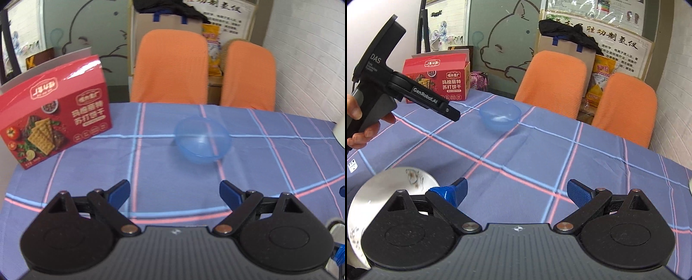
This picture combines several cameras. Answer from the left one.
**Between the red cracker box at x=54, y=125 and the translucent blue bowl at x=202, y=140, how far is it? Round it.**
About 29 centimetres

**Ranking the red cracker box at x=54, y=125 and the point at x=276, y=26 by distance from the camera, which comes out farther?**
The point at x=276, y=26

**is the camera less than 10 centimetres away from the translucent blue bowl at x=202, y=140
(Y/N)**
N

